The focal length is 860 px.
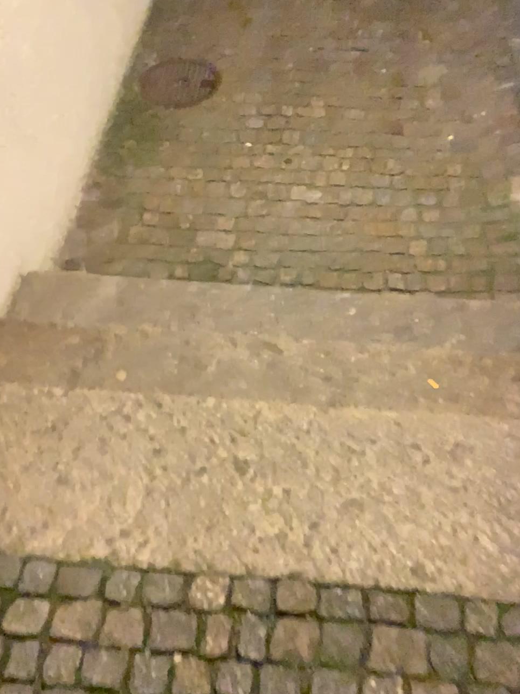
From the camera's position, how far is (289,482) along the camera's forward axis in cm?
143

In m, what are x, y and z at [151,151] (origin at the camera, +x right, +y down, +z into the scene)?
(-0.36, -0.66, 2.94)

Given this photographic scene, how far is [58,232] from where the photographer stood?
261cm

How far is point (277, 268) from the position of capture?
97.9 inches

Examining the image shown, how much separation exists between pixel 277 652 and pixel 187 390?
2.20ft

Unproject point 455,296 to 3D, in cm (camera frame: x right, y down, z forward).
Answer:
(53, -14, 234)

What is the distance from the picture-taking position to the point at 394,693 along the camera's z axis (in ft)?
3.84

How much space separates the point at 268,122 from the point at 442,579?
81.8 inches

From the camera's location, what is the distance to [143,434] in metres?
1.52

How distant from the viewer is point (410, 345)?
2.01 metres

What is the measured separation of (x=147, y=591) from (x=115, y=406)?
15.4 inches

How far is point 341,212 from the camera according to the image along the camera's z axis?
2.68 meters

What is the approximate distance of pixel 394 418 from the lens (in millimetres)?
1549

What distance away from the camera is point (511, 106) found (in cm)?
300

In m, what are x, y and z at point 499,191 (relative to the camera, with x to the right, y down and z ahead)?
(0.76, -0.49, 2.71)

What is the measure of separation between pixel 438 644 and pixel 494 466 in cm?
34

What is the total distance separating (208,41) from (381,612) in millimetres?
2663
